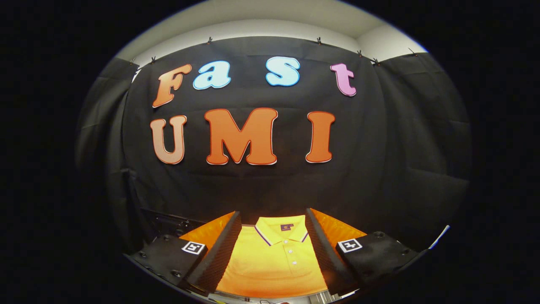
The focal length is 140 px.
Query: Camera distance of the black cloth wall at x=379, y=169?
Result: about 32.2 inches
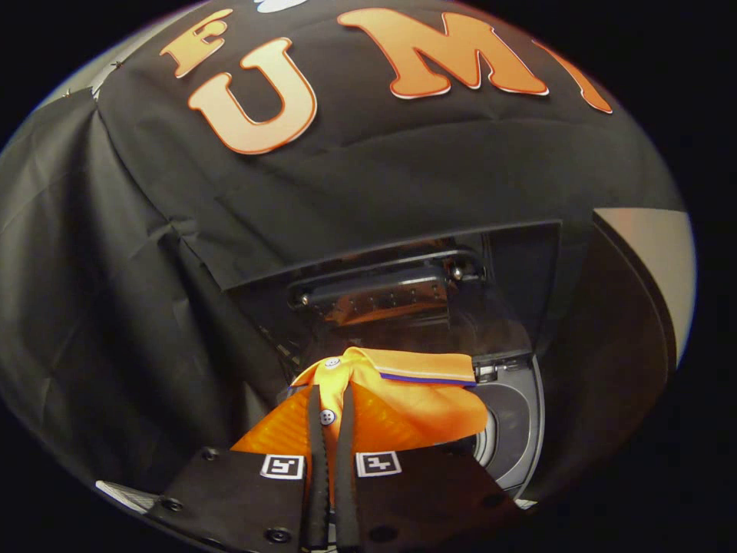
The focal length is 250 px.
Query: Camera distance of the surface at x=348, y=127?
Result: about 16.7 inches
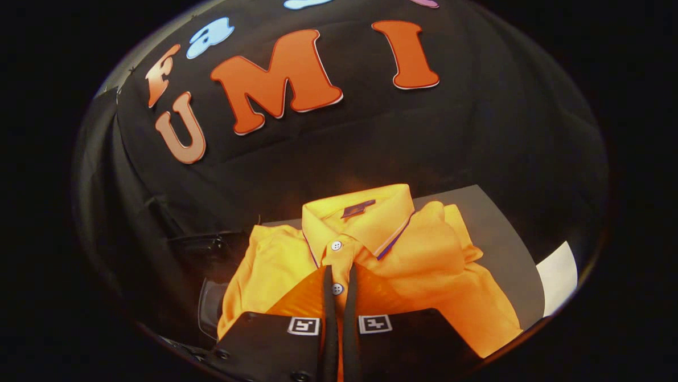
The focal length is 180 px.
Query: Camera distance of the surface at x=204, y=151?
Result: about 22.5 inches
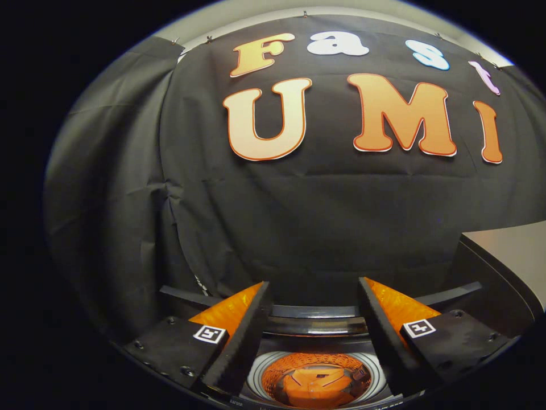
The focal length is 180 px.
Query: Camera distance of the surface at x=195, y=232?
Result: about 26.4 inches
